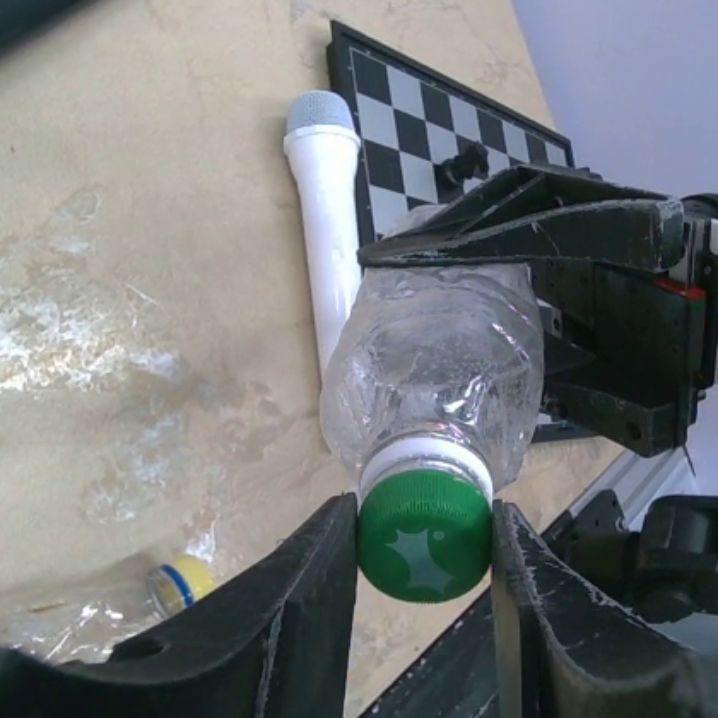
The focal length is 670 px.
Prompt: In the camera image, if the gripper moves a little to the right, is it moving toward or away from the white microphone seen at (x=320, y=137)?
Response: Away from.

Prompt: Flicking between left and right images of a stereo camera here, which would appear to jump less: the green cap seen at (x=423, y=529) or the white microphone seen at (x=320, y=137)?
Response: The white microphone.

